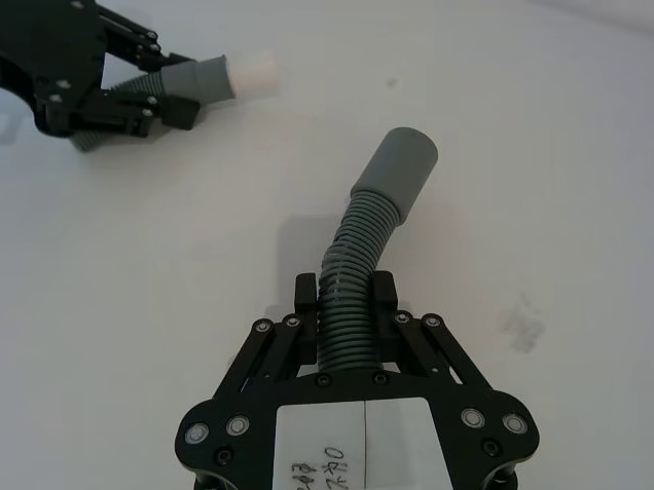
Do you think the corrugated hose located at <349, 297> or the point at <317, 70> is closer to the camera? The corrugated hose located at <349, 297>
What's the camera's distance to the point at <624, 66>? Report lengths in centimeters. 23.1 centimeters
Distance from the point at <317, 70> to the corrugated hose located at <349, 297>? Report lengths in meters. 0.152 meters
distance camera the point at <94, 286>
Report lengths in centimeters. 18.4 centimeters
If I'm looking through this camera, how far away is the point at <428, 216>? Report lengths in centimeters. 18.9 centimeters
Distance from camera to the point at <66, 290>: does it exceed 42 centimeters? Nope
